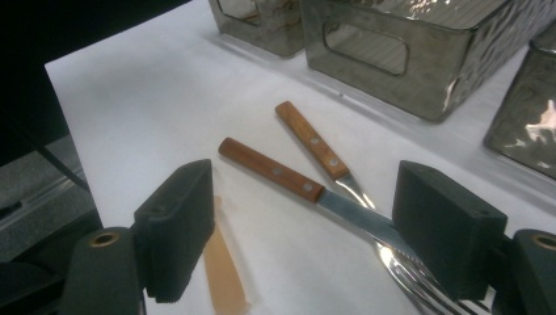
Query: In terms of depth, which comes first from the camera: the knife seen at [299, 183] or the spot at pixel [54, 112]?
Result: The knife seen at [299, 183].
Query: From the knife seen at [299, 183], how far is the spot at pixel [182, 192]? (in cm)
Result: Straight line: 12.8 centimeters.
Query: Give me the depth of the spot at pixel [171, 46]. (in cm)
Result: About 40.6 centimeters.
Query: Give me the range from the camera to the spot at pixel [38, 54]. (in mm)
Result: About 1092 millimeters.
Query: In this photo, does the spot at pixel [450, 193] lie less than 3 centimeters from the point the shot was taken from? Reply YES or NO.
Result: NO.
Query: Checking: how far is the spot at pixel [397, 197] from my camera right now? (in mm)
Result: I'd estimate 100 millimeters.
